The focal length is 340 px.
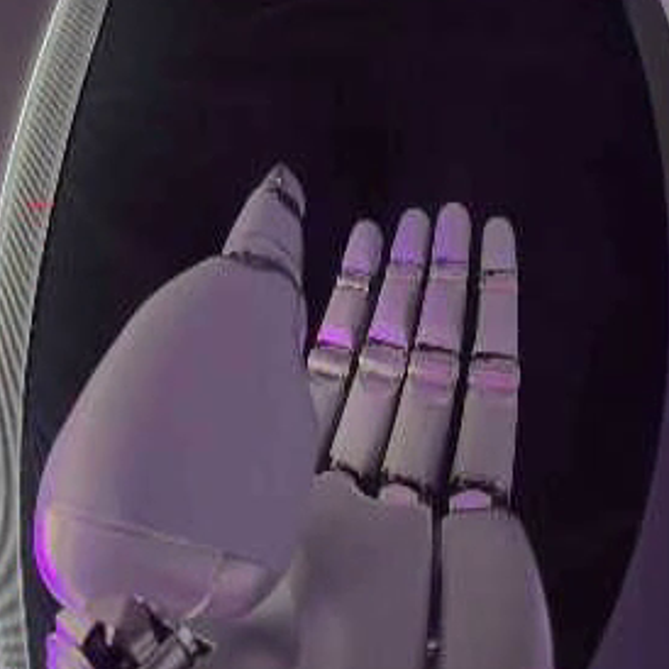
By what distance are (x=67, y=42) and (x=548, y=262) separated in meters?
1.569

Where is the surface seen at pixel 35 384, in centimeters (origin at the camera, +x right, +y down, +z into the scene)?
(-92.4, 16.5, 77.1)

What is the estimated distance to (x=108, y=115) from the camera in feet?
2.630

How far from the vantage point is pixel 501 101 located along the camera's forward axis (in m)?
0.548

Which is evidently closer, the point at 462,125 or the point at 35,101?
the point at 462,125

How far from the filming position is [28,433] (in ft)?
2.518

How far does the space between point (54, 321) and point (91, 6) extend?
105.5 centimetres

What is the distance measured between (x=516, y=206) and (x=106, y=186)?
1021 millimetres

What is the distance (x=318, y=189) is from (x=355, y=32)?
1.081 feet

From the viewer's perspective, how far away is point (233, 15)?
2.393ft

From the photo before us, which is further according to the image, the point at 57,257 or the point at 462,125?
the point at 57,257

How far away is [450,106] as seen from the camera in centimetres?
57.2

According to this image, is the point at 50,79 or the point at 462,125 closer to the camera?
the point at 462,125

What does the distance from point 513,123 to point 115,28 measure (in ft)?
4.473

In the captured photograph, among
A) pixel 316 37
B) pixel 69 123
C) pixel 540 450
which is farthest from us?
pixel 69 123

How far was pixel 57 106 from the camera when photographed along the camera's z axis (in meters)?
0.786

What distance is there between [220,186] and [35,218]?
2.449ft

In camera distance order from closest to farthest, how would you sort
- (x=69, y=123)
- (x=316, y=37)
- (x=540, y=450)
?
(x=540, y=450) → (x=316, y=37) → (x=69, y=123)

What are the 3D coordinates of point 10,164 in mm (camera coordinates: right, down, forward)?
(-1065, -435, 693)

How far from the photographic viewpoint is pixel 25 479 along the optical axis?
0.763 m

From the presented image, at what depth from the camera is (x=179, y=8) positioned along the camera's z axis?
0.786 m

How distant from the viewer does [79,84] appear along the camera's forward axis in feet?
2.745

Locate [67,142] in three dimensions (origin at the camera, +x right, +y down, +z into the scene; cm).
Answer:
(-93.3, -53.6, 83.8)
